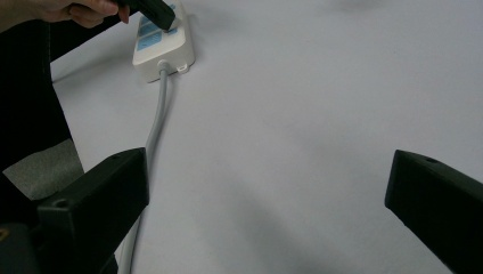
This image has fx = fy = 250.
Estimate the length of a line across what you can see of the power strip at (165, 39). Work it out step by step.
Physical span: about 7.4 cm
Edge pixels: (134, 48), (189, 33)
Span in pixels = sqrt((189 - 134)^2 + (48 - 33)^2) = 57 px
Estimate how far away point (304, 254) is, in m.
0.137
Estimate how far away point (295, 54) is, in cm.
24.8
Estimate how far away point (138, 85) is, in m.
0.312
